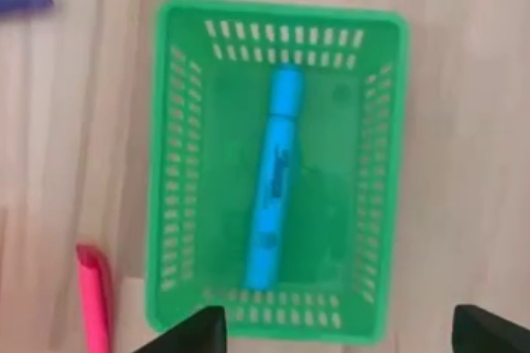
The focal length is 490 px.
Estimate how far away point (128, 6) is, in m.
0.269
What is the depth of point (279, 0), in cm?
27.0
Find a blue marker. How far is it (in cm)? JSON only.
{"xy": [277, 159], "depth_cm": 26.0}
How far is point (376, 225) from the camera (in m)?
0.237
